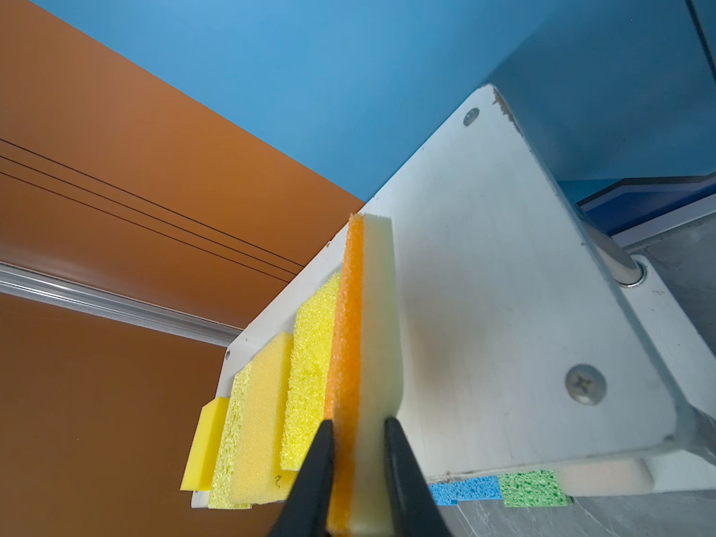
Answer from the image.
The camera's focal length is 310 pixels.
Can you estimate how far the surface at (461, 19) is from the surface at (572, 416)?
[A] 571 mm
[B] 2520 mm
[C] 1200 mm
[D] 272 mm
[D] 272 mm
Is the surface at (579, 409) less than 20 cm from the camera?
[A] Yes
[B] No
[A] Yes
